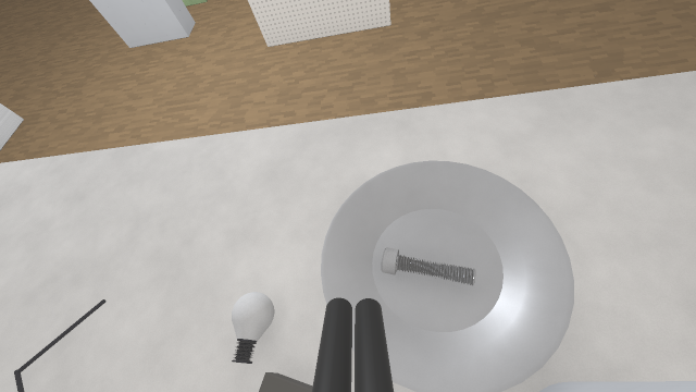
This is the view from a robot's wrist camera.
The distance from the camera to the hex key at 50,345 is 25.0 cm.
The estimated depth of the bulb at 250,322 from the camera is 20.7 cm.
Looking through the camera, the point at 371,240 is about 24.3 cm away.
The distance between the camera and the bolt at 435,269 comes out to 21.2 cm.
